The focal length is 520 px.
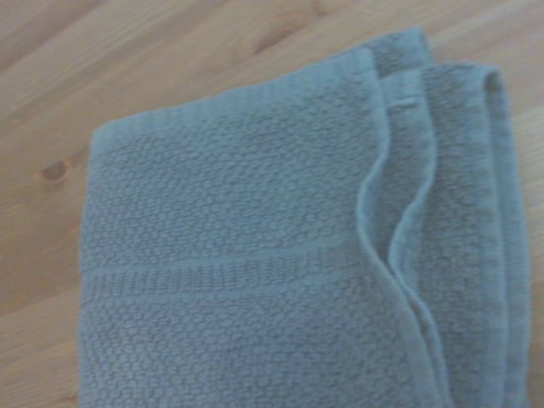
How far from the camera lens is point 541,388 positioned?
0.190m

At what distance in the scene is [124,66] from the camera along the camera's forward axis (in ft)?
1.128

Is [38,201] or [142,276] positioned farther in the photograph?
[38,201]

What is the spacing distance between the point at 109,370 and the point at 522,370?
0.561ft

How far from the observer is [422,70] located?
0.213 metres

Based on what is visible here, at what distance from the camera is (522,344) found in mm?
189

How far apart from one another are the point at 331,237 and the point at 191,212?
0.068 metres

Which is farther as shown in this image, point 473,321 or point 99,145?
point 99,145

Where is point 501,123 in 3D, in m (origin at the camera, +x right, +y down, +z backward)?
(0.090, -0.033, -0.206)

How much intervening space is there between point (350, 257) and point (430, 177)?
44mm

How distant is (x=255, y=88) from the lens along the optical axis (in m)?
0.245

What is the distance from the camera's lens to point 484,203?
0.645 feet

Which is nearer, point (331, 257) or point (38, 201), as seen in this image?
point (331, 257)

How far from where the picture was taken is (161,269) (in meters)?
0.243

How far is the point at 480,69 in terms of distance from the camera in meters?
0.202

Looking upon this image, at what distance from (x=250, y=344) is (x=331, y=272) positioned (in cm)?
4.5

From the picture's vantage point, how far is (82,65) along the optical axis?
366mm

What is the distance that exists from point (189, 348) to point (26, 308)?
0.526 ft

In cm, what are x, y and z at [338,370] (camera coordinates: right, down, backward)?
(2.6, 6.1, -19.7)

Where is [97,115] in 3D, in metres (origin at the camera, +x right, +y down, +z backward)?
(-0.114, -0.060, -0.346)
